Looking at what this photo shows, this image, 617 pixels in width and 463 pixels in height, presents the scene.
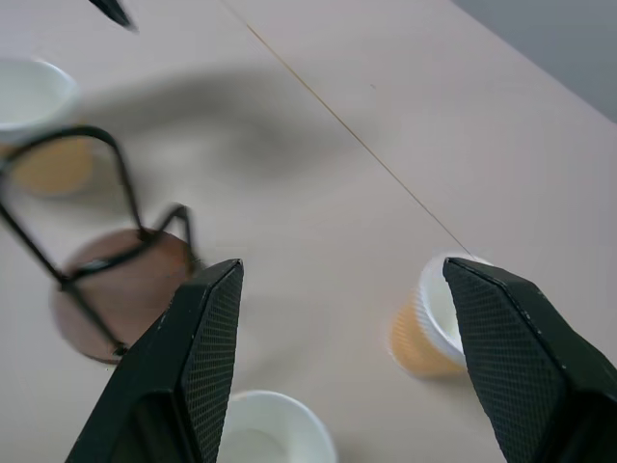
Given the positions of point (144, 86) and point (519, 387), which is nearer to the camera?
point (519, 387)

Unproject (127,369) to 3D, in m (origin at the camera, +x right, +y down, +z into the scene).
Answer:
(-0.029, 0.022, 0.061)

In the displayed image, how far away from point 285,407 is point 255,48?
43.1 centimetres

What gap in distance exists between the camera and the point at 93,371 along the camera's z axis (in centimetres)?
25.1

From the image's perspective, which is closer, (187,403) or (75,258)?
(187,403)

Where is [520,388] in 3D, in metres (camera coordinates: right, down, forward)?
(0.039, 0.029, 0.070)

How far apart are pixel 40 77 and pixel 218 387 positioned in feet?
1.016

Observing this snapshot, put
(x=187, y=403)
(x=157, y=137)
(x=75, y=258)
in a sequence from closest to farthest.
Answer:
1. (x=187, y=403)
2. (x=75, y=258)
3. (x=157, y=137)

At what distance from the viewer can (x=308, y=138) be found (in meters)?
0.408

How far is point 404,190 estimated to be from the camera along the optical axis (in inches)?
15.63

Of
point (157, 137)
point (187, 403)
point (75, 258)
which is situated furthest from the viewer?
point (157, 137)

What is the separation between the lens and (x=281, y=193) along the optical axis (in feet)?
1.186

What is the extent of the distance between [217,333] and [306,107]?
1.288 ft

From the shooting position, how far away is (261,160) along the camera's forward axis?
0.379m

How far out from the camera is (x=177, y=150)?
0.361m

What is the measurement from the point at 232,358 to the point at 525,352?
6.2 centimetres

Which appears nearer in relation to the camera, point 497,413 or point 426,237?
point 497,413

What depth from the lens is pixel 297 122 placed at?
41.9 centimetres

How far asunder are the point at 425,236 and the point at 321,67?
0.852 ft

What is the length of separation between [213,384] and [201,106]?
37.8 cm

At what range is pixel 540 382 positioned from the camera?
64mm

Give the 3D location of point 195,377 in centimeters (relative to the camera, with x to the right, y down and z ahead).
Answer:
(-1.9, 2.5, 6.5)

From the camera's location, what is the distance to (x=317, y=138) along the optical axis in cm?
41.1
